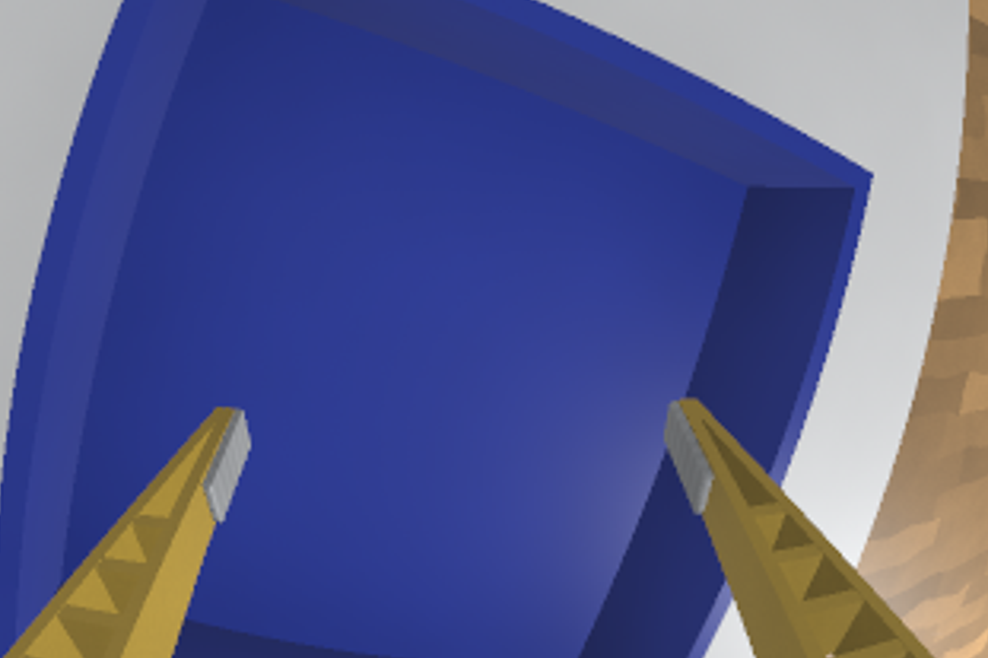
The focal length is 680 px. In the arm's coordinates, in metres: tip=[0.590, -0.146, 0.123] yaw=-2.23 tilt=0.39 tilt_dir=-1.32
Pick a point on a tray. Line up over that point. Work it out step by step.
Tray: at (411, 348)
Where the gripper would land: (418, 378)
Offset right in the image: about -0.002 m
Offset up in the image: about 0.007 m
Image right, in the arm's axes = (cos(yaw), sin(yaw)) = (cos(-2.23), sin(-2.23)) = (-0.612, -0.790)
Image up, in the arm's axes = (-sin(yaw), cos(yaw)) = (0.790, -0.612)
Move = offset right * image right + offset up * image up = -0.002 * (-0.612, -0.790) + 0.007 * (0.790, -0.612) = (0.007, -0.003) m
Target = tip + move = (0.590, -0.146) + (0.007, -0.003) = (0.597, -0.149) m
Length of the move = sqrt(0.007^2 + (-0.003)^2) = 0.008 m
Lined up before the move (within 0.02 m)? 0.008 < 0.02, so yes
